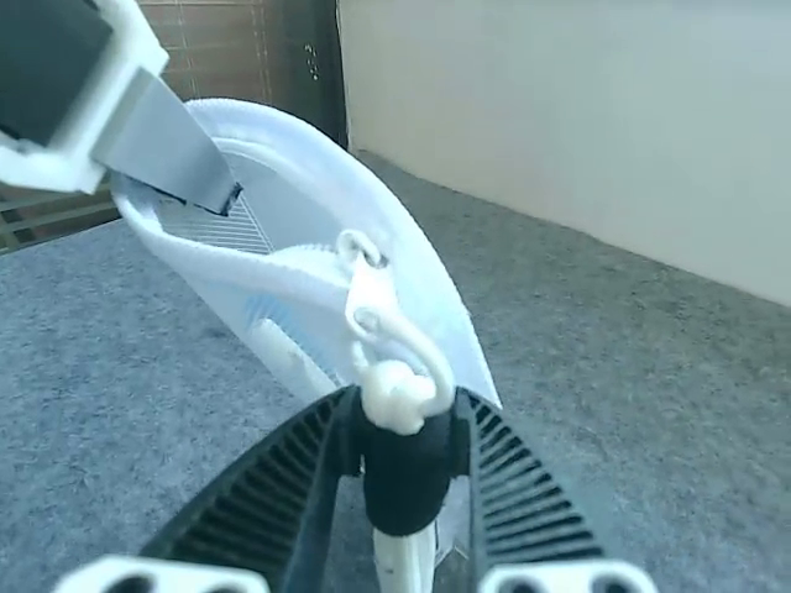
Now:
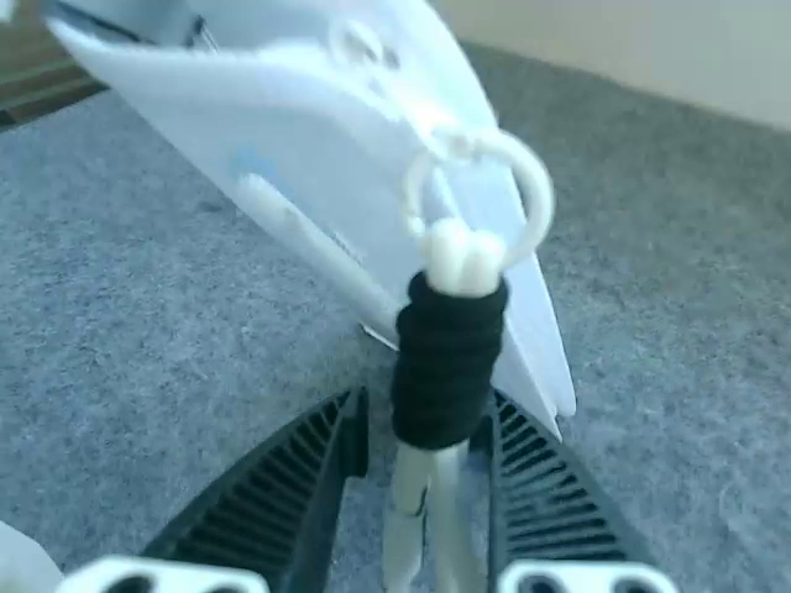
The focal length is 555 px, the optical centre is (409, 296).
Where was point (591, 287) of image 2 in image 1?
[575, 434]
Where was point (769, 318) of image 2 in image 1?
[744, 476]
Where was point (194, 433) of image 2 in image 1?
hidden
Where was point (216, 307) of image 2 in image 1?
[211, 433]
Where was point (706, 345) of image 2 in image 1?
[685, 501]
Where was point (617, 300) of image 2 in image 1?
[599, 450]
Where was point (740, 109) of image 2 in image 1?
[711, 272]
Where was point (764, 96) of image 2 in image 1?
[731, 263]
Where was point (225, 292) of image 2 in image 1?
[221, 418]
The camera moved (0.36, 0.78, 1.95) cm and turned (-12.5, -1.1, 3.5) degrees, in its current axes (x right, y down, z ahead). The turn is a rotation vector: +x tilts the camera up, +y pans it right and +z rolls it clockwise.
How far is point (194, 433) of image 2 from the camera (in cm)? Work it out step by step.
Same point in image 1: hidden, so can't triangulate
Estimated depth ≈ 26.6 cm
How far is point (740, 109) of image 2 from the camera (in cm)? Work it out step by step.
Same point in image 1: (711, 272)
Lens distortion: small
Corrected for the turn = (711, 272) rotated by (12.5, 1.1, -3.5) degrees = (731, 127)
Disparity in y = 127 - 109 = 18 px
Pixels from centre = 127 - 296 = -169 px
Depth = (focal length × move down - pixels from centre × move ahead) / disparity = (555 × 0.78 - (-169) × 1.95) / 18 = (432.9 - (-329.55)) / 18 = 762.45 / 18 = 42.4 cm
